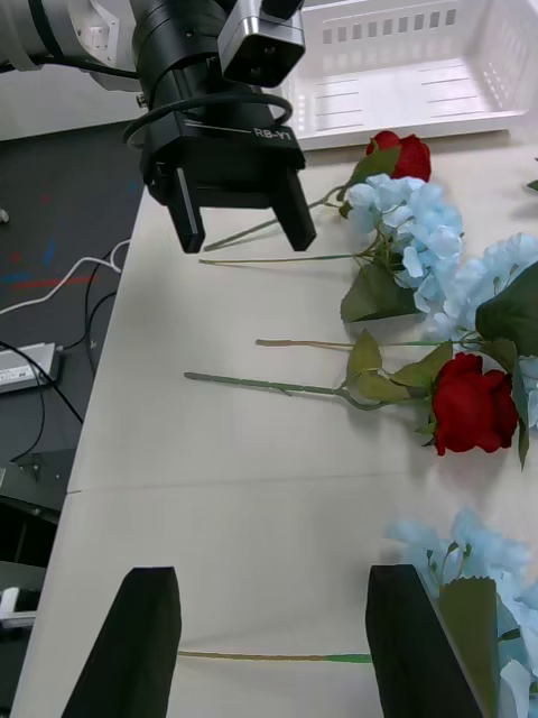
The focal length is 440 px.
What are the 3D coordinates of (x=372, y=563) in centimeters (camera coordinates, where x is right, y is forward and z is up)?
(8.6, 34.3, -15.9)

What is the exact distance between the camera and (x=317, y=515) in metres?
0.371

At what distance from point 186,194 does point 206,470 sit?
24.6 centimetres

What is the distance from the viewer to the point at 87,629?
348mm

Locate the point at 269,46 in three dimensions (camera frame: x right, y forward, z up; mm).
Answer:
(4, 250, 180)

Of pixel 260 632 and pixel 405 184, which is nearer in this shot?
pixel 260 632

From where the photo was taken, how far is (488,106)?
0.666 m

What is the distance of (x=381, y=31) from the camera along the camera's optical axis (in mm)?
737

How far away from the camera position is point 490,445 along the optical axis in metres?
0.339

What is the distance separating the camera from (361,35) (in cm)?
74.3

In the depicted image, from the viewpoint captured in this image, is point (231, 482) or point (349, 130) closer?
point (231, 482)

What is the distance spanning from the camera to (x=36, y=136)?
8.223 feet

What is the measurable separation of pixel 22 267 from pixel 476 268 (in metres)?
1.910

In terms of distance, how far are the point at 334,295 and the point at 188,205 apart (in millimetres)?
265

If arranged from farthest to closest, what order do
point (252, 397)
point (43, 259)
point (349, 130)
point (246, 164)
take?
point (43, 259) → point (349, 130) → point (252, 397) → point (246, 164)

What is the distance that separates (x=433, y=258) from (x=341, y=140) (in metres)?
0.292

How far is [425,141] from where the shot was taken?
0.649 metres

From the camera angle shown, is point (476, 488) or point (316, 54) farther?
point (316, 54)

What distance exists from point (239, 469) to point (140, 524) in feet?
0.326

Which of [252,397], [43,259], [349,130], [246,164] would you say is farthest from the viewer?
[43,259]

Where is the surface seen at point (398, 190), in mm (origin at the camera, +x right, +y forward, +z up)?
(149, 483, 188)

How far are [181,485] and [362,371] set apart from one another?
0.199m

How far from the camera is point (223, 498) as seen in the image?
392 millimetres
